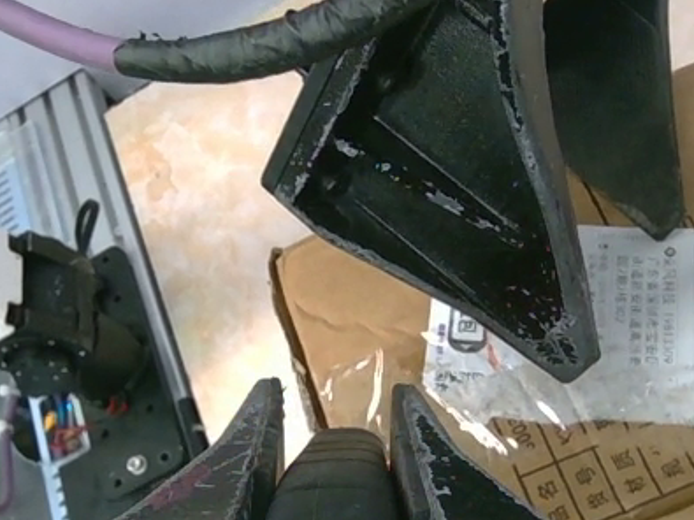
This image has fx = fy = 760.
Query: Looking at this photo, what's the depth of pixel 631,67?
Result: Roughly 22.6 cm.
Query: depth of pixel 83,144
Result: It's roughly 70.0 cm from the lens.
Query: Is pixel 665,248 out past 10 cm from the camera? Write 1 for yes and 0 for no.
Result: 1
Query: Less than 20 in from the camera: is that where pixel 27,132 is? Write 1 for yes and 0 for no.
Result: 0
